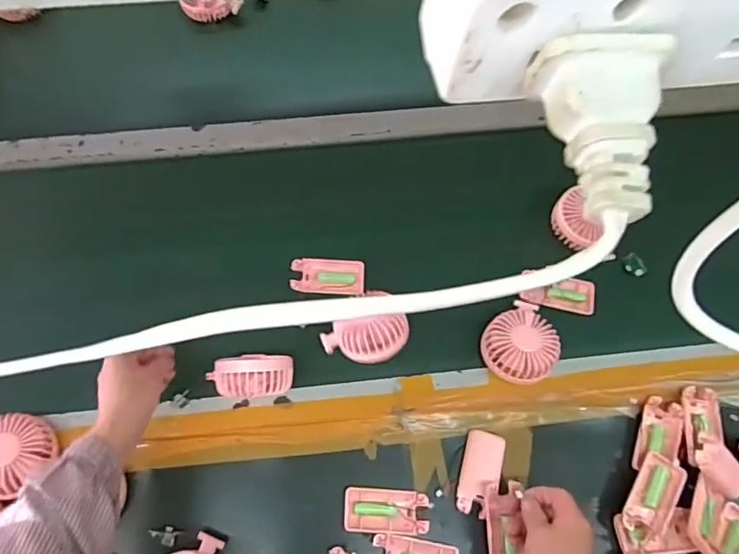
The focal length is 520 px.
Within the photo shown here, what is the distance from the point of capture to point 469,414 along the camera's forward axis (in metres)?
0.66

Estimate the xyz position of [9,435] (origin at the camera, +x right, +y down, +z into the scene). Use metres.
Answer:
(-0.399, 0.176, 0.542)

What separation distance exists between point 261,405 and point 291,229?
0.31 m

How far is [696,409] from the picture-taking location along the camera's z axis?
0.68 meters

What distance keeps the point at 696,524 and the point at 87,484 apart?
63.3 centimetres

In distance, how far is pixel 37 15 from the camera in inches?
33.01

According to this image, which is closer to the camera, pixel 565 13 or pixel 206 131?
pixel 565 13

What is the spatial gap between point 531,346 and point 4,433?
61.1 cm

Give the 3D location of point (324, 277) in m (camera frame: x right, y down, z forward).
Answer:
(-0.062, 0.000, 0.691)

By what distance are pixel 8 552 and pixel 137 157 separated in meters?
0.56

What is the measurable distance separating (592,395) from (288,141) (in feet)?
1.80

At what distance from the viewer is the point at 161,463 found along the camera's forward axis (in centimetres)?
60.2

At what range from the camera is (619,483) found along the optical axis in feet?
2.12

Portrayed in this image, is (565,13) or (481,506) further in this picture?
(481,506)

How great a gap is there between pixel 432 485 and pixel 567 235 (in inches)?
14.94

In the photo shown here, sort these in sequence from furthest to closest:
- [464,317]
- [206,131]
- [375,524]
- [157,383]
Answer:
[464,317] → [206,131] → [375,524] → [157,383]

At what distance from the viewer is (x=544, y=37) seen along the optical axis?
108 mm

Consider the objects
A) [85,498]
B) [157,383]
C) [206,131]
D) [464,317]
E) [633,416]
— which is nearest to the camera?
[85,498]

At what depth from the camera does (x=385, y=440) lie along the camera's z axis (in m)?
0.64

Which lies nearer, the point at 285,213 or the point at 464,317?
the point at 285,213

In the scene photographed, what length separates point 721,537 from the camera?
63.7 centimetres

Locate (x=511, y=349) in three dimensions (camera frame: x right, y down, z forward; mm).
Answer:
(169, 87, 641)

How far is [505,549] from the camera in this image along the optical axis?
1.935 feet
